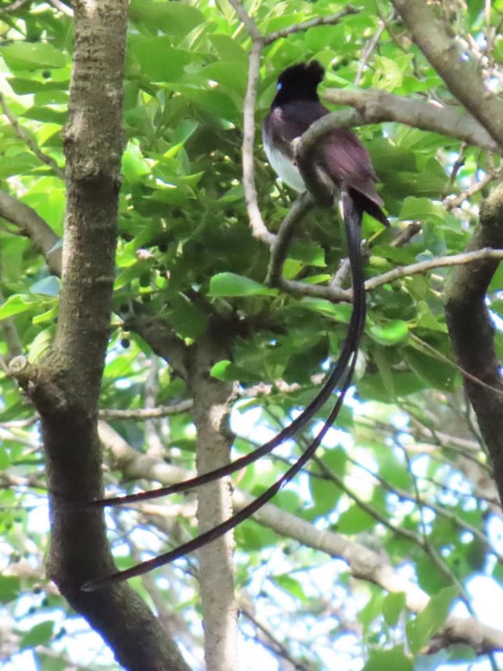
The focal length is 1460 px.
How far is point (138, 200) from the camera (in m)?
0.781
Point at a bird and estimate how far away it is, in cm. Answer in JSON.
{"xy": [354, 201], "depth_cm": 78.4}
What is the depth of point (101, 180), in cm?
67.8
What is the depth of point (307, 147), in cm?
69.0
